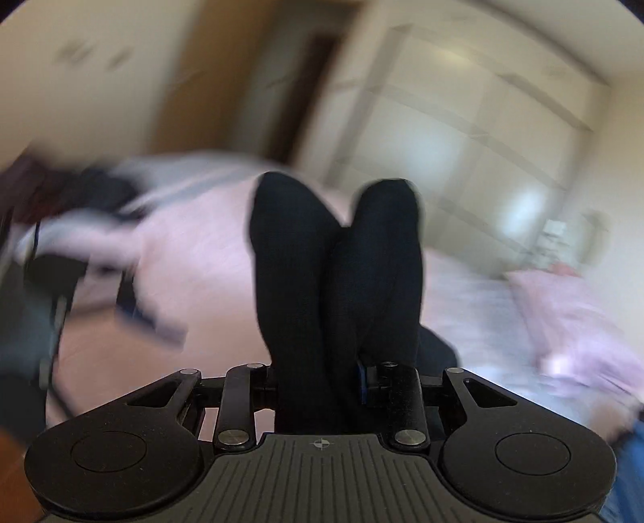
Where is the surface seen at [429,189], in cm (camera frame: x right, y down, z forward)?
(76.8, -67.3, 208.8)

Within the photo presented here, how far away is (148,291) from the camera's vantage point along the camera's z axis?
0.43 metres

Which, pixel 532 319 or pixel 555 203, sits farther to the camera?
pixel 555 203

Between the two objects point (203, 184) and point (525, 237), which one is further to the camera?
point (525, 237)

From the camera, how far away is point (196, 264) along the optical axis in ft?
1.83

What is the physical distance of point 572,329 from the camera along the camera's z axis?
0.70 m

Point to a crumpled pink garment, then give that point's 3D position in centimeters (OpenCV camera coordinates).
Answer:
(579, 322), at (81.5, 13.8, 71.0)

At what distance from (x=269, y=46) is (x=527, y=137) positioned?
8.678 feet

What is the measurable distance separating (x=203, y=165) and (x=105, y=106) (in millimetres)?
1051

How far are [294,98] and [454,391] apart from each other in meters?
3.23

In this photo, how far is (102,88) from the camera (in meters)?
1.14

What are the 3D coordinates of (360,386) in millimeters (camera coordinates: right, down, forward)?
(11, 35, 95)

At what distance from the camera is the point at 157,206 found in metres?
0.68

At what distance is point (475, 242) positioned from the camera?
212.0 cm

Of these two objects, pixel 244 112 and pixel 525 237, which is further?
pixel 244 112

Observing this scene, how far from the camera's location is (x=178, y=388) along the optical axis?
0.07 m

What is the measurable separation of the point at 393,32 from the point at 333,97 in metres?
0.72

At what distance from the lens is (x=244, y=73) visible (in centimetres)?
211.7

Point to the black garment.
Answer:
(334, 274)
